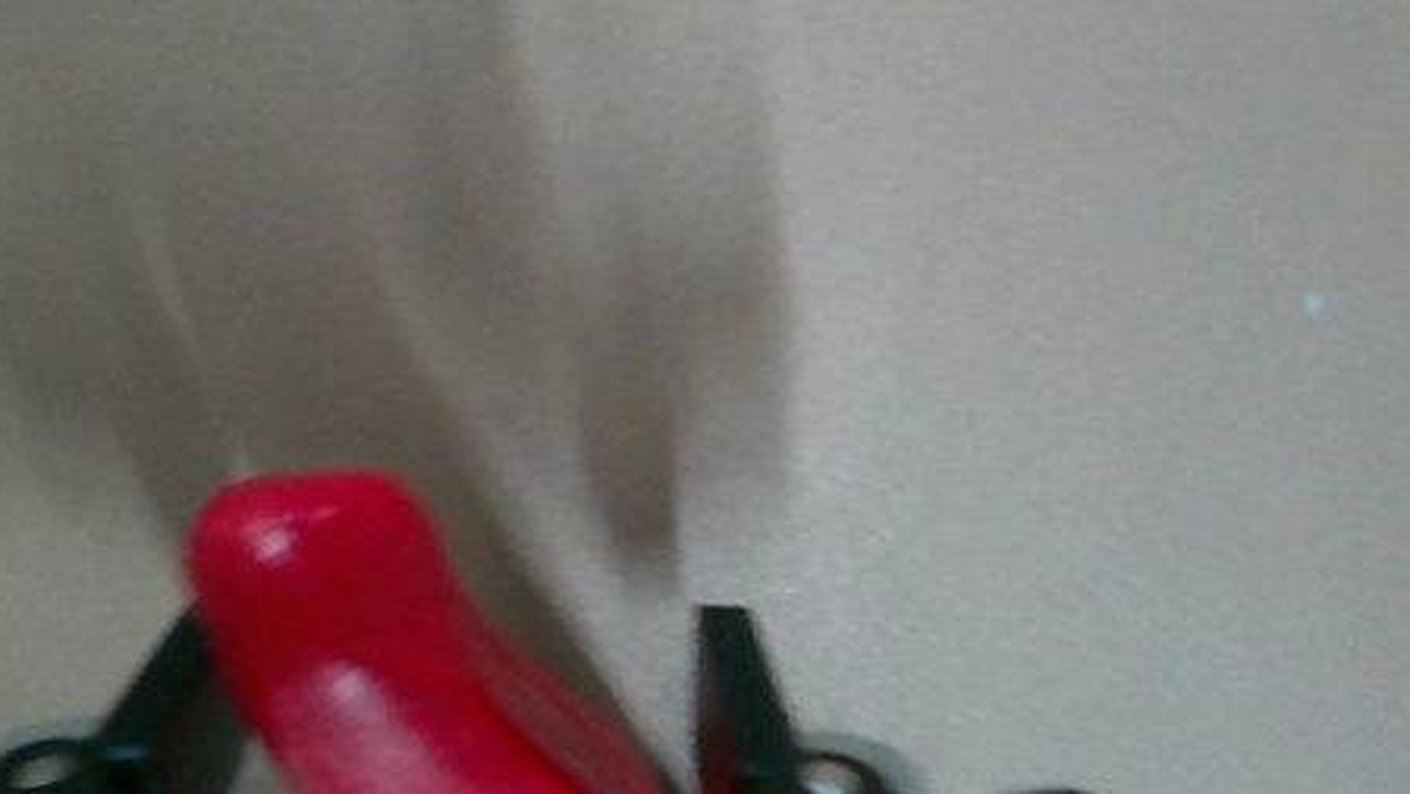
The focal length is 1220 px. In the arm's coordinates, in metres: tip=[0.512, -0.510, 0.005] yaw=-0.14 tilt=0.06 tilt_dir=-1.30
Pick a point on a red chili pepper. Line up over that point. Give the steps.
Red chili pepper: pixel (422, 745)
Spot straight below the gripper: (467, 718)
Error right in the picture ≈ -0.003 m
Error up in the picture ≈ 0.015 m, ignoring height (the point only appears below the landing spot because of the viewpoint)
Picture right, in the arm's axes = (cos(yaw), sin(yaw)) = (cos(-0.14), sin(-0.14)) = (0.990, -0.140)
Picture up, in the arm's axes = (-sin(yaw), cos(yaw)) = (0.140, 0.990)
Move = error right × picture right + error up × picture up = -0.003 × (0.990, -0.140) + 0.015 × (0.140, 0.990) = (-0.001, 0.015) m
Target = tip + move = (0.512, -0.510) + (-0.001, 0.015) = (0.511, -0.495) m
Length of the move = √((-0.001)² + 0.015²) = 0.015 m
Lined up before the move (within 0.02 m)? 0.015 < 0.02, so yes
